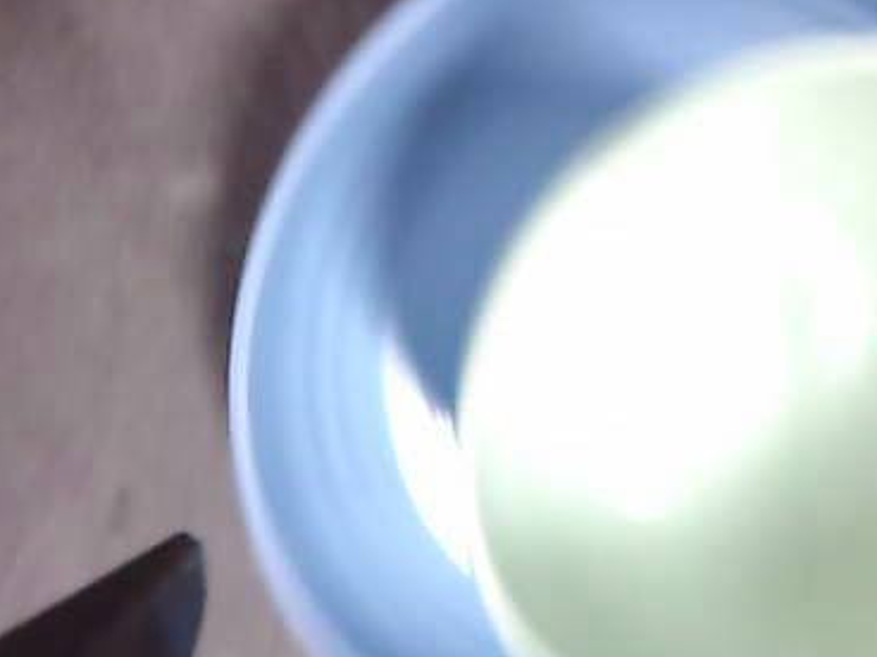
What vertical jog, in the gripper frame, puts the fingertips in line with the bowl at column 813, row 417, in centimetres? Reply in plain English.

The up/down offset of the bowl at column 813, row 417 from the tool axis, in gripper coordinates, is 4.4 cm down.

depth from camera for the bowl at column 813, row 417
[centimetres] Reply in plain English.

Maybe 25.3 cm.

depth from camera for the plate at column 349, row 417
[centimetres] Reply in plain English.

Maybe 21.7 cm.

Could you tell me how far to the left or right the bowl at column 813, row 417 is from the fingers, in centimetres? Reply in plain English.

About 5.6 cm to the right, I think.

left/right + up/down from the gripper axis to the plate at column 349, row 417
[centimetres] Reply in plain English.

Go 4.5 cm to the left and 2.8 cm down.

